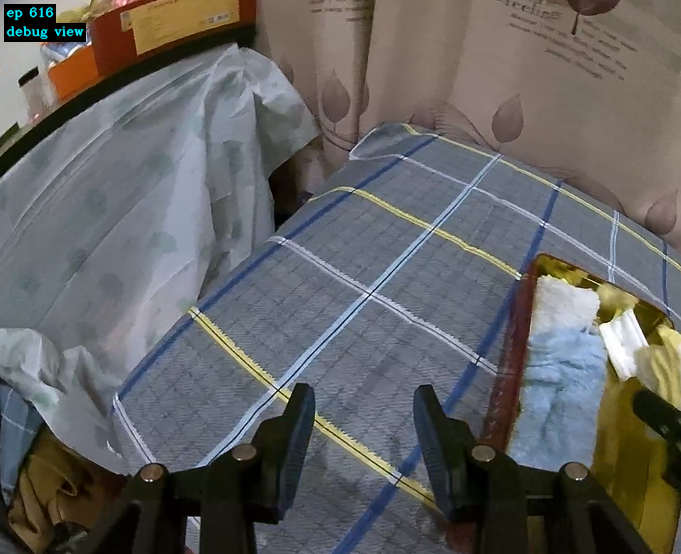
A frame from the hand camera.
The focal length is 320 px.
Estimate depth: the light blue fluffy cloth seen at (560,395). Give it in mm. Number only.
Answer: 159
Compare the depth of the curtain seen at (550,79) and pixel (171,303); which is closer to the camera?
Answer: curtain seen at (550,79)
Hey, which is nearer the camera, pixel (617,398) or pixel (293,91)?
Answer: pixel (617,398)
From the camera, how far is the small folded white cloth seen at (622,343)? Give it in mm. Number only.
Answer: 197
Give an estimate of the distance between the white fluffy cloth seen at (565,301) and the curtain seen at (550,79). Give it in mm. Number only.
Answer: 333
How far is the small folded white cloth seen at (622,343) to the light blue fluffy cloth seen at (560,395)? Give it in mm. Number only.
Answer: 119
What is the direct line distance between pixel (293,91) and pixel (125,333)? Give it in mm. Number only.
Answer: 634
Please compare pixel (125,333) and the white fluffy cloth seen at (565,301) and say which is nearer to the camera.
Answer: white fluffy cloth seen at (565,301)
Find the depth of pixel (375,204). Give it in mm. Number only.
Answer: 342
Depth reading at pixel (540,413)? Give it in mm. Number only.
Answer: 166
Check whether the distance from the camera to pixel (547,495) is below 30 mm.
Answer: no
